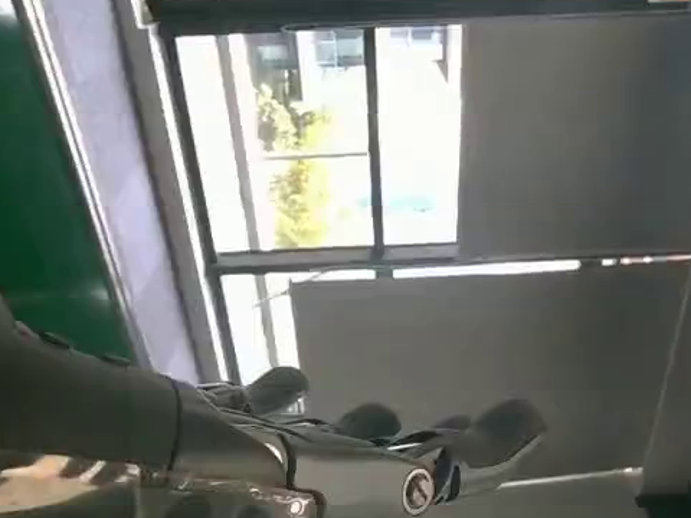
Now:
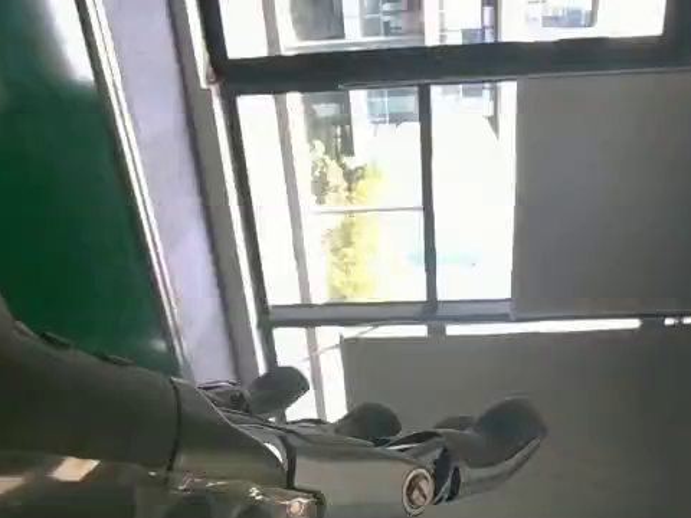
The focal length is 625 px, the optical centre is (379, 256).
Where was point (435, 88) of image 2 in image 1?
[382, 30]
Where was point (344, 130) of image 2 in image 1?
[291, 73]
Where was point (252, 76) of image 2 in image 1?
[192, 16]
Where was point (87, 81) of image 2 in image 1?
[9, 21]
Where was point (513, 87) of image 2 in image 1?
[460, 30]
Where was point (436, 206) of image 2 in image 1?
[383, 151]
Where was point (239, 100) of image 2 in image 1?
[179, 40]
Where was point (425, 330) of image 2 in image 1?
[372, 274]
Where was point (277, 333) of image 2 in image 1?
[225, 280]
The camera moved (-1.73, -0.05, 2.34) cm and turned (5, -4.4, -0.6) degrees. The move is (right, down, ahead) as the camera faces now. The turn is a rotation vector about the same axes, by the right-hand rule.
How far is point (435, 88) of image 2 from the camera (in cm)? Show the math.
Same point in image 1: (382, 30)
Lens distortion: small
Corrected for the turn = (382, 30) rotated by (-5, 4.4, 0.6) degrees = (431, 90)
Parallax in x = 431 − 435 = -4 px, too small to triangulate
Depth by eye ≈ 282.6 cm
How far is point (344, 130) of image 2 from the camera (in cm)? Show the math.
Same point in image 1: (291, 73)
Lens distortion: small
Corrected for the turn = (291, 73) rotated by (-5, 4.4, 0.6) degrees = (342, 131)
Parallax in x = 342 − 344 = -2 px, too small to triangulate
Depth by eye ≈ 297.3 cm
